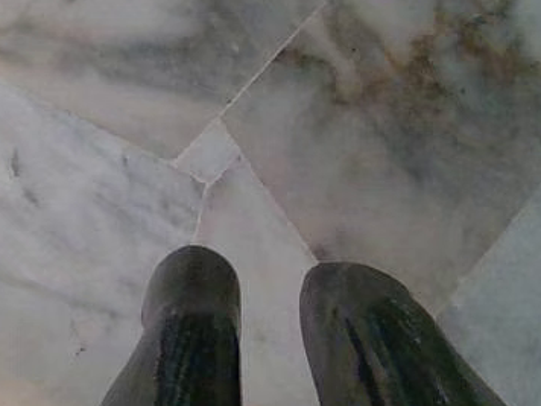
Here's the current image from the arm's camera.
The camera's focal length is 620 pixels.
<question>Quick check: how far is the spot at pixel (374, 52) from the spot at pixel (110, 122), in m?</question>
<answer>About 0.313 m.</answer>
<question>What distance separates the spot at pixel (374, 52) from the camera, in m?</question>
<answer>About 0.737 m.</answer>
<question>Quick one: depth of the spot at pixel (110, 122), in m?</question>
<answer>About 0.670 m.</answer>
<question>Compute the depth of the spot at pixel (517, 120) in camera coordinates. [m]</question>
<answer>About 0.754 m.</answer>
<question>Give an estimate of the distance between the spot at pixel (517, 120) and the spot at pixel (249, 253). [m]</question>
<answer>About 0.349 m.</answer>
<question>Tell me the distance between the spot at pixel (304, 184) and the spot at pixel (151, 155). [m]</question>
<answer>About 0.173 m.</answer>
<question>depth of the spot at pixel (117, 75)
[m]</question>
<answer>About 0.680 m.</answer>
<question>Find the distance between the spot at pixel (249, 253) and the camera. [m]</question>
<answer>About 0.670 m.</answer>
